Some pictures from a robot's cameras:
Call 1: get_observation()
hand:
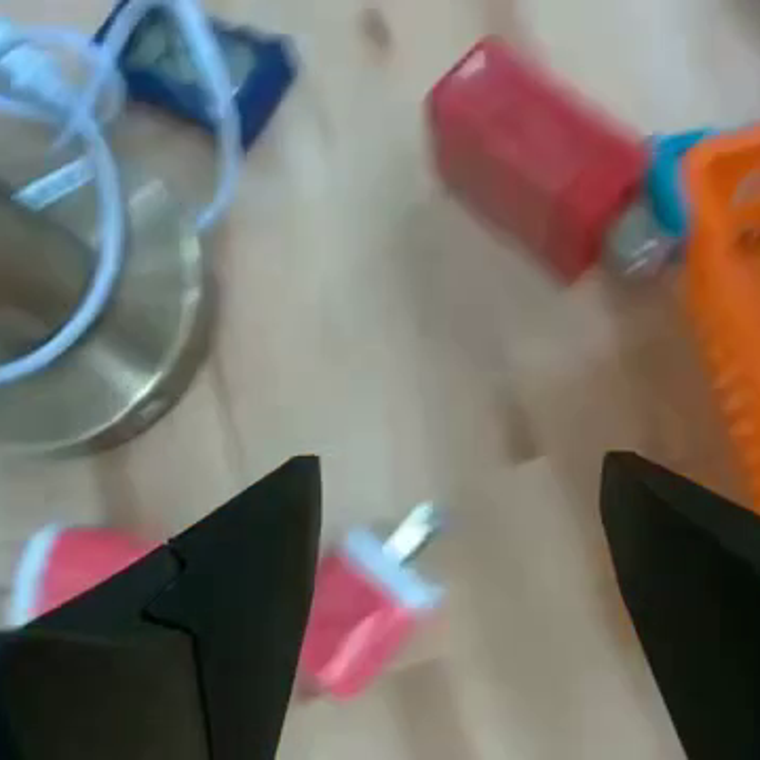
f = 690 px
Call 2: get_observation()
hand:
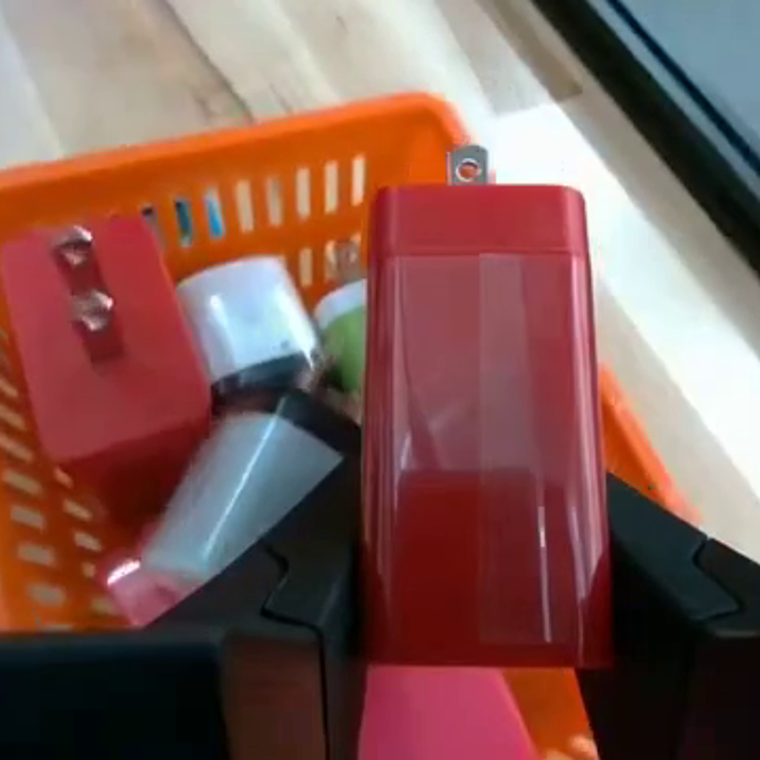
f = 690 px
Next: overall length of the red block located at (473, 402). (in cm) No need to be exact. 6 cm
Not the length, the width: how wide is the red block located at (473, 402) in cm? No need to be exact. 3 cm
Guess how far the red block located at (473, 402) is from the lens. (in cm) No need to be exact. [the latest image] 8 cm
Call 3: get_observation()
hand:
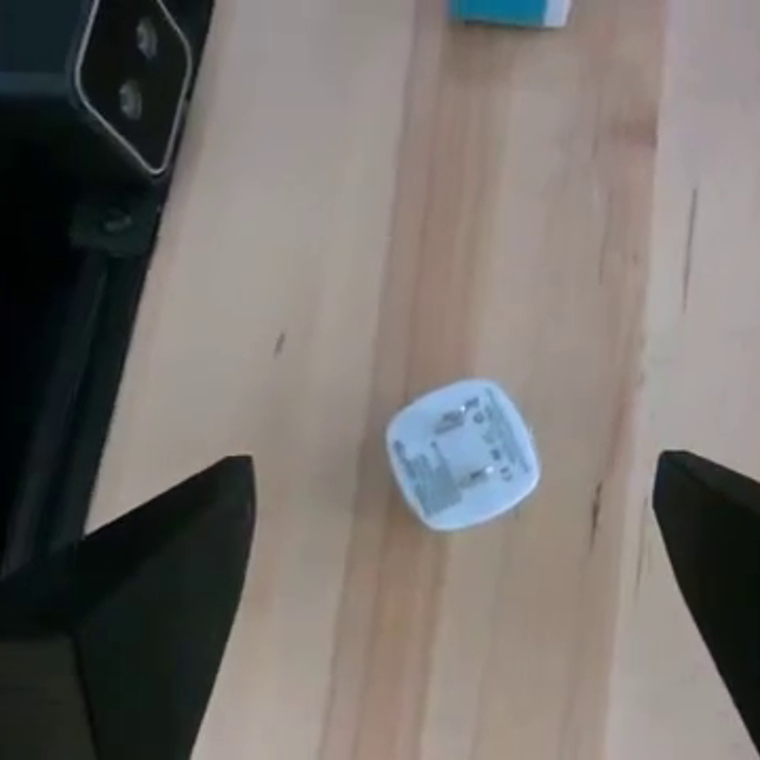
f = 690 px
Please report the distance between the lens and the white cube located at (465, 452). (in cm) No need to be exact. 15 cm
